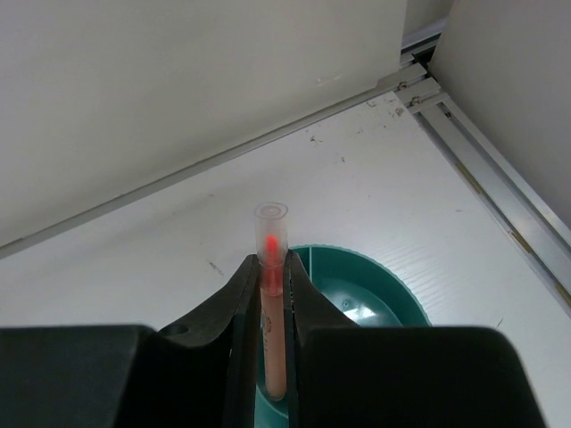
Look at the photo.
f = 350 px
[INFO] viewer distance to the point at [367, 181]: 36.3 cm.
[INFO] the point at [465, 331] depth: 3.3 cm.
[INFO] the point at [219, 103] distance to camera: 36.8 cm.
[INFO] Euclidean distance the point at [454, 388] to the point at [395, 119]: 39.6 cm.
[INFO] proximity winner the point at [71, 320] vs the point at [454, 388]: The point at [454, 388].
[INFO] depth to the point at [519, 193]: 34.8 cm.
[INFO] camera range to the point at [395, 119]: 39.1 cm.
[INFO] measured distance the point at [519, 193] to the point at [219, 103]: 31.8 cm.
